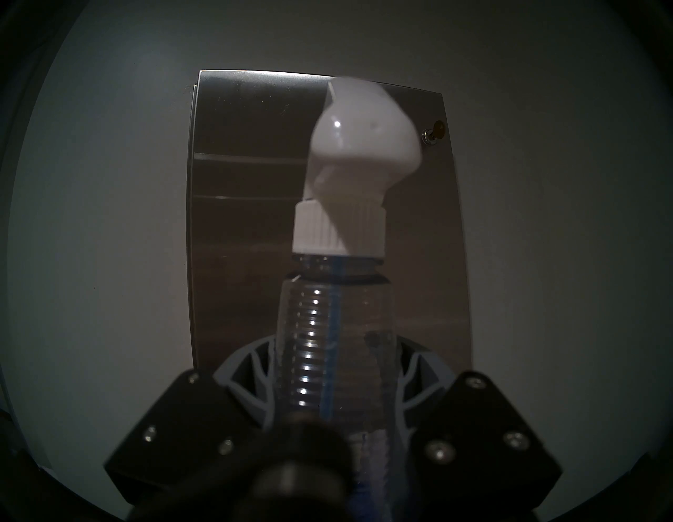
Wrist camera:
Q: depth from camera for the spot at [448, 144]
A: about 309 mm
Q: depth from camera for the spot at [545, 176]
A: about 426 mm
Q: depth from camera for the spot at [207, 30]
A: about 298 mm
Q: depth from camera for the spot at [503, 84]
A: about 421 mm
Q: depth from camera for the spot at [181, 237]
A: about 277 mm
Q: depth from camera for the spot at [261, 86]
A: about 256 mm
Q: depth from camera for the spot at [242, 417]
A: about 64 mm
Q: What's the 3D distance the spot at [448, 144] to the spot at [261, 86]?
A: about 235 mm
